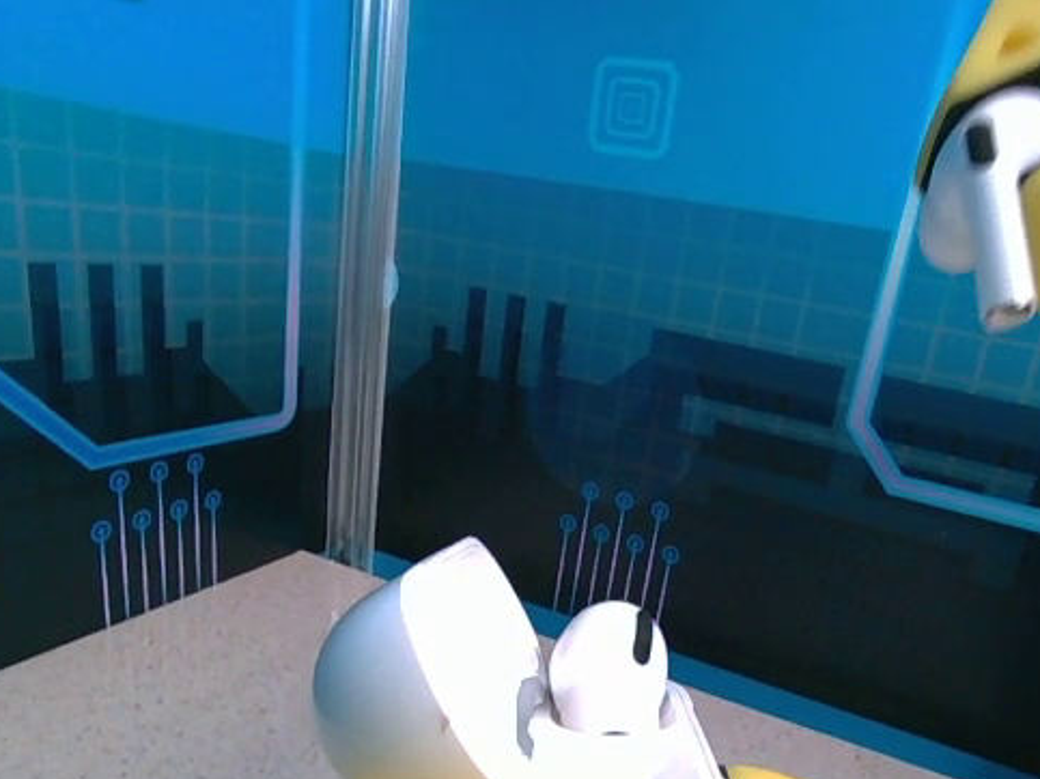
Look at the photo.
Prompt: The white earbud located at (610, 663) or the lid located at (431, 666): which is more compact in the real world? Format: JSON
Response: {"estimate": "white earbud"}

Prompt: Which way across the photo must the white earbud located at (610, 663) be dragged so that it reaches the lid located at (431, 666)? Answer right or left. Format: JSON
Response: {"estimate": "left"}

